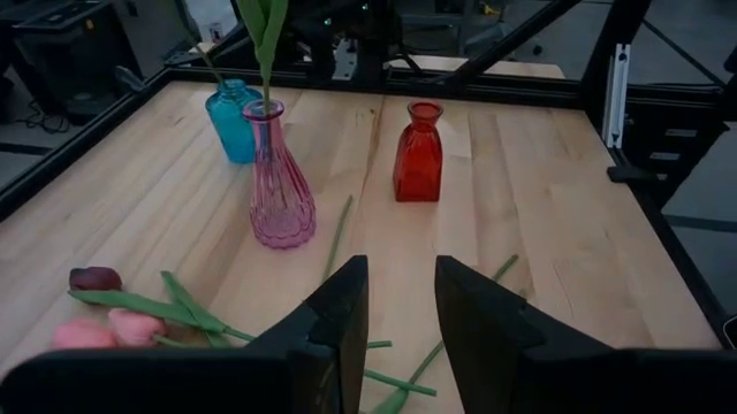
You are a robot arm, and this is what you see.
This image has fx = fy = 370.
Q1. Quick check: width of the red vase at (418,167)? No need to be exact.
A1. 5 cm

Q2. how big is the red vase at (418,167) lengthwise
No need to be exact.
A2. 11 cm

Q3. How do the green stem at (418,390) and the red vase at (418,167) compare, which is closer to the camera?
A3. the green stem

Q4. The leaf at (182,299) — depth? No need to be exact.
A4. 33 cm

